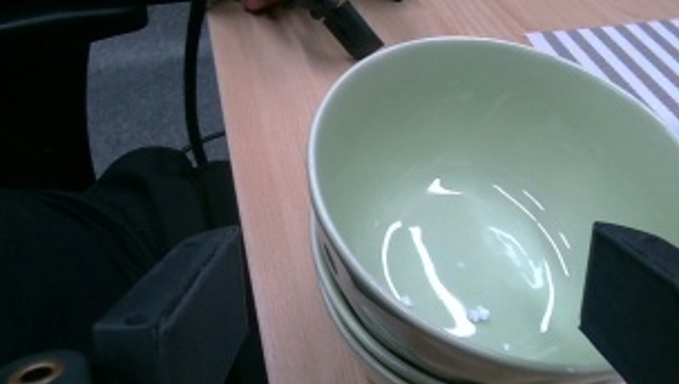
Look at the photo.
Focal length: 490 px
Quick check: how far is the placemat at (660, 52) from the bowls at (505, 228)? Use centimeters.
28.9 centimeters
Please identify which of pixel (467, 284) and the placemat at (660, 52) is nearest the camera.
Pixel (467, 284)
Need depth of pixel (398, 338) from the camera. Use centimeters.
12.2 centimeters
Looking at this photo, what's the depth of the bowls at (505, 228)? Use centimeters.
19.1 centimeters
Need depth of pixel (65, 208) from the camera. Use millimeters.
316 millimeters
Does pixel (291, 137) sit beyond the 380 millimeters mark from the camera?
No
